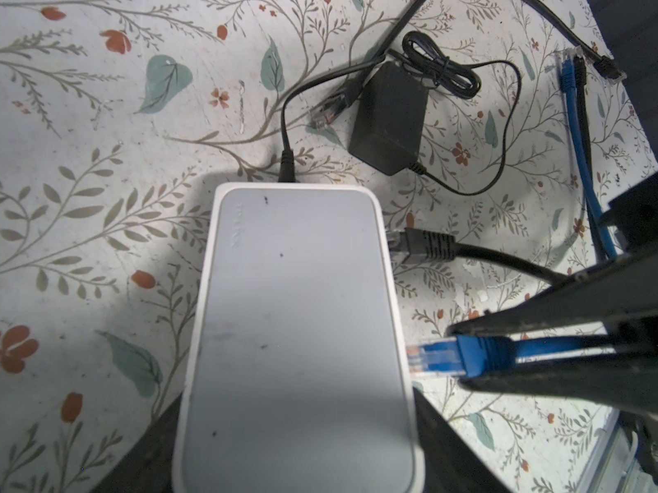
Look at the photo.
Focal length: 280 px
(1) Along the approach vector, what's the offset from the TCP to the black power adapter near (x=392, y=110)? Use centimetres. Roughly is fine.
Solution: 11 centimetres in the pointing direction.
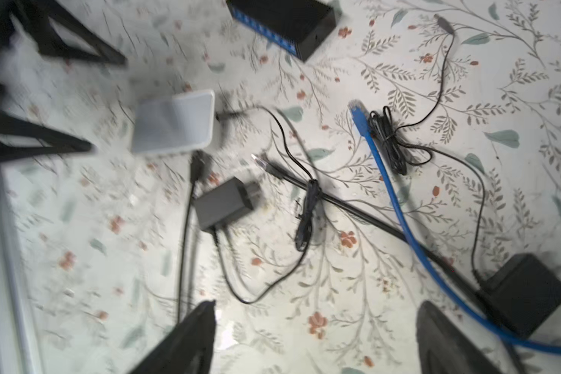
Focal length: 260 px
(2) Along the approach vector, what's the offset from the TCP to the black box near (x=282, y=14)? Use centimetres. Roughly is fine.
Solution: 31 centimetres in the pointing direction.
